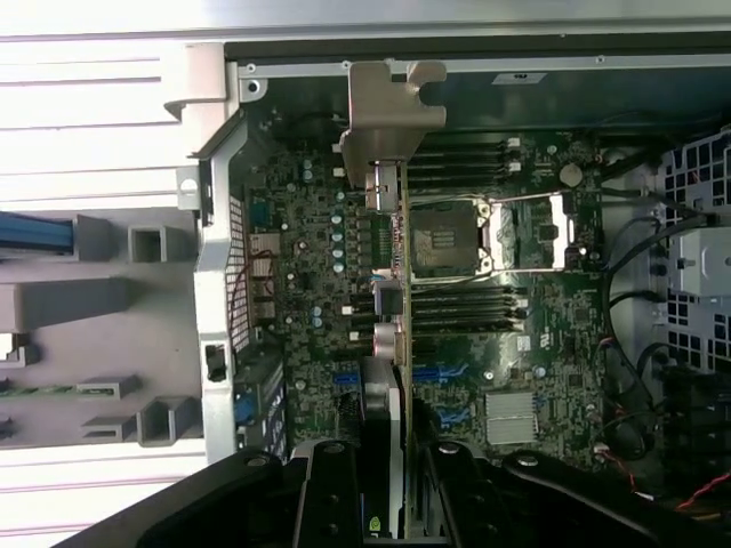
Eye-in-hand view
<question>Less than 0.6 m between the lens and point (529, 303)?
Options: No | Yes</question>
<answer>Yes</answer>
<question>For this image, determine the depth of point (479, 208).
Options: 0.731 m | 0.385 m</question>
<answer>0.385 m</answer>
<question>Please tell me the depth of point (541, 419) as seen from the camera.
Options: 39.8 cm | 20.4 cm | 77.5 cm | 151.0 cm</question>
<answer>39.8 cm</answer>
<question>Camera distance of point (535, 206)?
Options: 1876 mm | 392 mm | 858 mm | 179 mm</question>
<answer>392 mm</answer>
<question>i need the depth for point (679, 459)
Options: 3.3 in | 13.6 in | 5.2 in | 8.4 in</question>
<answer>13.6 in</answer>
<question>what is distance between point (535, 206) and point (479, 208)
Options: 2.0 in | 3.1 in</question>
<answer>2.0 in</answer>
